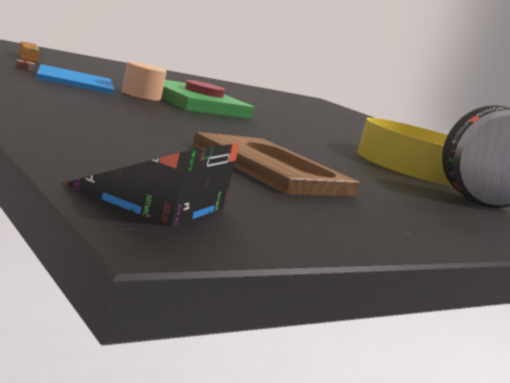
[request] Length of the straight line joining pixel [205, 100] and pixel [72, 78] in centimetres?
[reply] 13.7 cm.
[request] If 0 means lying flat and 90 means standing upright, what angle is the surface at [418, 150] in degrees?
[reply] 90 degrees.
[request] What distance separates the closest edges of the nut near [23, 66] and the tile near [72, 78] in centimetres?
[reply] 0.5 cm.
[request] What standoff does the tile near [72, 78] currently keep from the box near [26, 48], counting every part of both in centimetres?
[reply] 5.0 cm.
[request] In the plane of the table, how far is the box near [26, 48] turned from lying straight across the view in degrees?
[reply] 68 degrees.
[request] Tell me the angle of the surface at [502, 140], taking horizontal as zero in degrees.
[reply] 90 degrees.
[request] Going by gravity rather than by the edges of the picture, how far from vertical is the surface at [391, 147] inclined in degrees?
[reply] 0 degrees.
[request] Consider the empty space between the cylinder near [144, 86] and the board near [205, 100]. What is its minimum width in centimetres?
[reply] 0.5 cm.
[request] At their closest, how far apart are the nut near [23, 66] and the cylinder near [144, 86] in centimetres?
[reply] 9.1 cm.
